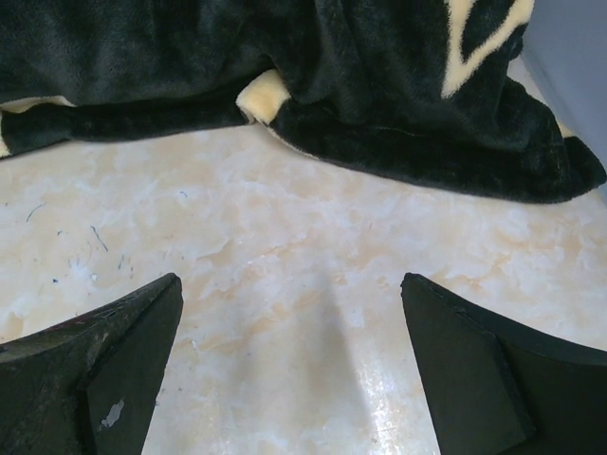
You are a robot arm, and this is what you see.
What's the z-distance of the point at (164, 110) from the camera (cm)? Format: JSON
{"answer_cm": 28.3}
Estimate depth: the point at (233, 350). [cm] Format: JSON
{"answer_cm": 23.4}
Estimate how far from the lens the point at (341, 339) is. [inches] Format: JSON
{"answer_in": 9.4}
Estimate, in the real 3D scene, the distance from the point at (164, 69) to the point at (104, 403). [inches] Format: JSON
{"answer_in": 8.4}
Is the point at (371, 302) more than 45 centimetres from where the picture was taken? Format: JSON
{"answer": false}
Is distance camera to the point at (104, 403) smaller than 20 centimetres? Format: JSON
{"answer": true}
